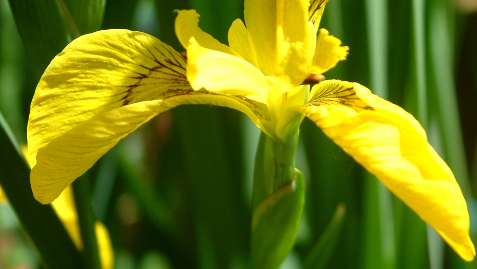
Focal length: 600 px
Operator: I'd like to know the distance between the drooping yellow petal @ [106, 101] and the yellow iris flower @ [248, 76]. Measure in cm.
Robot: The distance is about 3.0 cm.
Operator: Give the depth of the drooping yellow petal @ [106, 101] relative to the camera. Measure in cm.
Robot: I'd estimate 12.3 cm.
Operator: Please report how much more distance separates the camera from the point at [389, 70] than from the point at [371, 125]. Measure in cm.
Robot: Depth difference is 7.0 cm.
